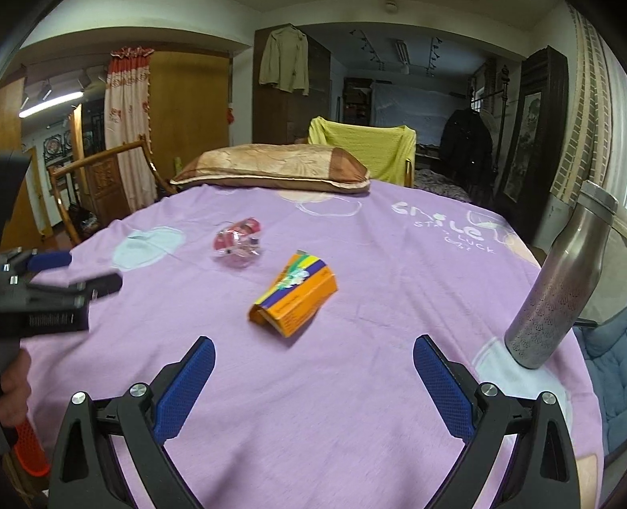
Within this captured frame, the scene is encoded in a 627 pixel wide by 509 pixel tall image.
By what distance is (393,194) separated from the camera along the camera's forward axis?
2.147 feet

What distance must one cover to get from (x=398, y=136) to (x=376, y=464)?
4.348ft

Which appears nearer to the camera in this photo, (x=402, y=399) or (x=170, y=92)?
(x=402, y=399)

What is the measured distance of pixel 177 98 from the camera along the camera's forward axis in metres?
1.61

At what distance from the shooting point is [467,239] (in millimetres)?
443

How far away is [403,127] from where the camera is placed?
1.12 m

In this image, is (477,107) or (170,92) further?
(477,107)

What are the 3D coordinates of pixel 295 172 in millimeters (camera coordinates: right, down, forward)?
(-48, -222, 638)

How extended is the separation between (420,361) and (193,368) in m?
0.10

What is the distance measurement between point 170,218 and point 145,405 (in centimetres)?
50.9

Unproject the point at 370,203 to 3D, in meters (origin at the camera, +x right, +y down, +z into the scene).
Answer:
(0.137, -0.126, 0.582)

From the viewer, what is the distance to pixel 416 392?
0.17 metres

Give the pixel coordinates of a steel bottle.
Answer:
(561, 280)

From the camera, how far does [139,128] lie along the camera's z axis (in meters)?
1.37

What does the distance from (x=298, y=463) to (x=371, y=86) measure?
18.348 feet

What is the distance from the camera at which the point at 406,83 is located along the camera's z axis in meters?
3.81

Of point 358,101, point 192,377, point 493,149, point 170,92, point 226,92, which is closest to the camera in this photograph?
point 192,377

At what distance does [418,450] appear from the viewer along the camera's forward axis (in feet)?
0.41
